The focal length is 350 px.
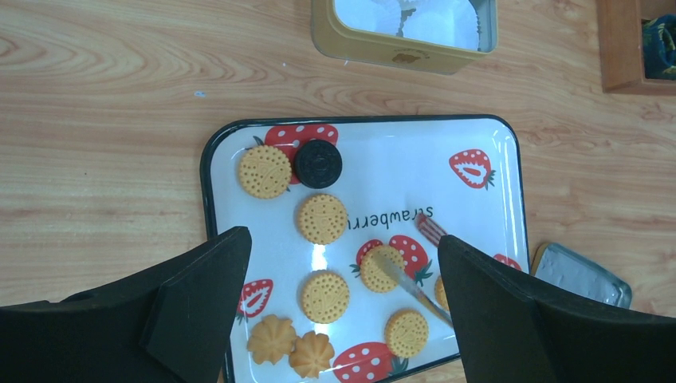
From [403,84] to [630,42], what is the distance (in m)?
0.344

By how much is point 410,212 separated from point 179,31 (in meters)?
0.277

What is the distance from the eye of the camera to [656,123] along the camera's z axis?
542mm

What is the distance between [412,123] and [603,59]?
1.148 feet

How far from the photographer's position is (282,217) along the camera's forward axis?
32.0 cm

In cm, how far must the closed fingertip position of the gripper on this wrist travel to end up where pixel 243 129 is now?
19.2

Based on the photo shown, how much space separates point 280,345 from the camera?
312mm

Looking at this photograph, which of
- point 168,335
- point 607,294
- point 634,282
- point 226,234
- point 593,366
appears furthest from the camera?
point 634,282

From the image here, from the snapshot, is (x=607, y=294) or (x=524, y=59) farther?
(x=607, y=294)

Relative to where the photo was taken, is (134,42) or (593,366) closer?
(593,366)

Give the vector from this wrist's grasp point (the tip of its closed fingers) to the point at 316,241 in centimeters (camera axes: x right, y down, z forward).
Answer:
(-2.5, 2.5, 17.3)

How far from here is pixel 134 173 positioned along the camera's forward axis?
0.921ft

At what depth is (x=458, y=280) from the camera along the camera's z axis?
121mm

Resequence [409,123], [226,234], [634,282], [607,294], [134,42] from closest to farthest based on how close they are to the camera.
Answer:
[226,234], [134,42], [409,123], [607,294], [634,282]

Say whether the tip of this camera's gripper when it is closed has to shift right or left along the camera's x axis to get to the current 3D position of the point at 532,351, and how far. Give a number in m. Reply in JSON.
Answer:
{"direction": "right", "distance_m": 0.042}

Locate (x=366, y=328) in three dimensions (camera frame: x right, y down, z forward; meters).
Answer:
(0.022, 0.135, 0.348)

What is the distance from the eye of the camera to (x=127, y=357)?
0.068 metres

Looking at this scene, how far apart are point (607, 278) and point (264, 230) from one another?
48.0cm

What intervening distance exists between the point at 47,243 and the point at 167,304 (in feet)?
0.838

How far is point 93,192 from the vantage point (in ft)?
0.886

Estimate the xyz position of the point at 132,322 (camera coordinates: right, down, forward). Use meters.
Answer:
(-0.043, 0.026, 0.069)

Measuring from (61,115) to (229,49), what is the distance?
5.60 inches

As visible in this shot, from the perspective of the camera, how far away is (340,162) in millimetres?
332

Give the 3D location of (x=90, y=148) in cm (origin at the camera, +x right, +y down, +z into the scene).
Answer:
(-20.2, -3.7, 27.0)

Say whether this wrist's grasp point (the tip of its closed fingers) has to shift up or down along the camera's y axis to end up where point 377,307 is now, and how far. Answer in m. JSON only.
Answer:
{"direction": "down", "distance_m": 0.097}

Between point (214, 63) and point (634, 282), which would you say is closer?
point (214, 63)

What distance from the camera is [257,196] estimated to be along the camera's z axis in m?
0.305
